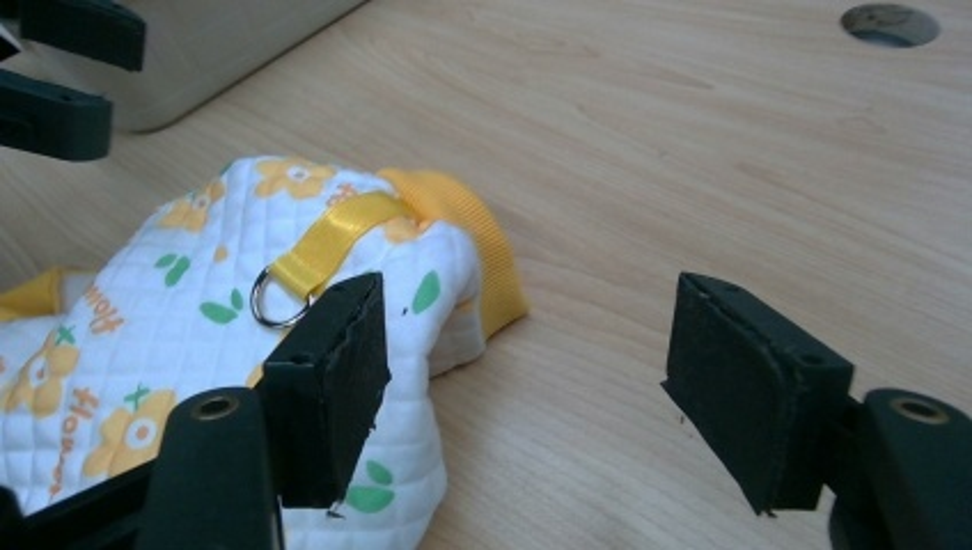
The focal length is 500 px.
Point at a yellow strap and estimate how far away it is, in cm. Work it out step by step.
Location: (306, 269)
Endpoints: (284, 285), (388, 194)
Apparent size = √((388 - 284)² + (285 - 194)²) = 138 px
Real size ≈ 4.6 cm
Depth = focal length × real size / apparent size = 500 × 4.6 / 138 = 16.7 cm
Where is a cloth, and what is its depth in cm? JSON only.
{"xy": [159, 338], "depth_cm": 16.0}
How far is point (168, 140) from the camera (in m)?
0.31
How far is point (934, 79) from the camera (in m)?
0.26
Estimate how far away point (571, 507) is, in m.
0.16
